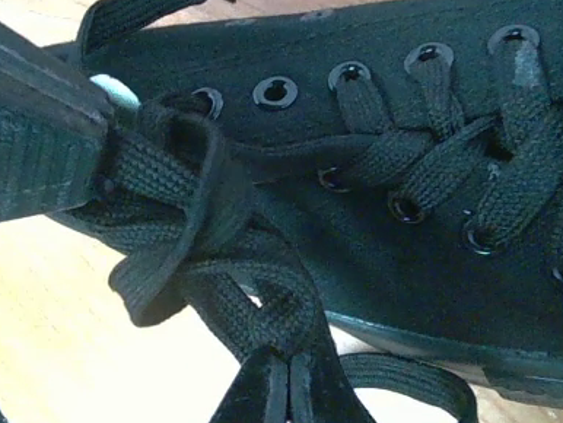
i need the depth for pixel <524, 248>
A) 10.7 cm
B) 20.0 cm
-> A) 10.7 cm
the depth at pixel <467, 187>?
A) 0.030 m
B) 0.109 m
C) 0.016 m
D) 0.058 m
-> B) 0.109 m
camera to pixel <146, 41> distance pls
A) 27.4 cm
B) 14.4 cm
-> B) 14.4 cm
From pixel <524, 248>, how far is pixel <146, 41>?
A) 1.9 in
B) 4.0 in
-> B) 4.0 in
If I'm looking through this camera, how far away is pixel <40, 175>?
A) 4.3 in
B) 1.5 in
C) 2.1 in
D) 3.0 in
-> D) 3.0 in
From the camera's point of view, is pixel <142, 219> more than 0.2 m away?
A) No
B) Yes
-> A) No
